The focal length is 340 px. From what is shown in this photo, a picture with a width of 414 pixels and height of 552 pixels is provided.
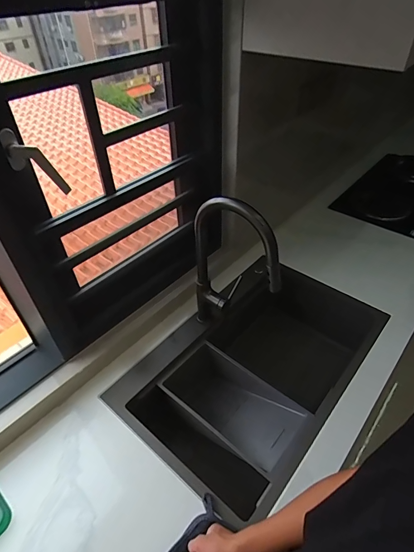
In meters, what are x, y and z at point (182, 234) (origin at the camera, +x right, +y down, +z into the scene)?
(-0.072, -0.120, 1.006)

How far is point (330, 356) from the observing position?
1.180m

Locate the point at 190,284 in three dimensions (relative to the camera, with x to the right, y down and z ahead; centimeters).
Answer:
(-5.2, 2.9, 108.6)

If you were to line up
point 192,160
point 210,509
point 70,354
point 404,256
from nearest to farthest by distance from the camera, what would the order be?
point 210,509 → point 70,354 → point 192,160 → point 404,256

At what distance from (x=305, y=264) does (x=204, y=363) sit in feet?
2.054

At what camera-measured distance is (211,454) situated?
35.44 inches

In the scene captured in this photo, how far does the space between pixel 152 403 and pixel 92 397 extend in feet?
0.512

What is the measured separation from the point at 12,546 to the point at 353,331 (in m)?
1.152

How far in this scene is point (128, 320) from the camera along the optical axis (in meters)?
1.003

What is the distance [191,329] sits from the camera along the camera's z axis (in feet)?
3.385

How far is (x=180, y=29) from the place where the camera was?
2.456 feet

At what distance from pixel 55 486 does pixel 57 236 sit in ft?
1.758

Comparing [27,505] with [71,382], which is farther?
[71,382]

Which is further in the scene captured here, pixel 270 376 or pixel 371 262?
pixel 371 262

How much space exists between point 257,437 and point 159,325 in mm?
422

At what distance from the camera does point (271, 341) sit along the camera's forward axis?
1238 mm

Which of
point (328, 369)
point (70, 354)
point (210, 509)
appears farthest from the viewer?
point (328, 369)

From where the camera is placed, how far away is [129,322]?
1004mm

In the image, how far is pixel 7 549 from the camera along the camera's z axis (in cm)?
64.4

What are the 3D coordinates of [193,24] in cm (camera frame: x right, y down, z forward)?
(-2.9, -53.9, 74.2)

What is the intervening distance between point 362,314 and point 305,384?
326mm

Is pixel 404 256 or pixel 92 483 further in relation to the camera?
pixel 404 256

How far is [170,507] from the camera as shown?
0.690m
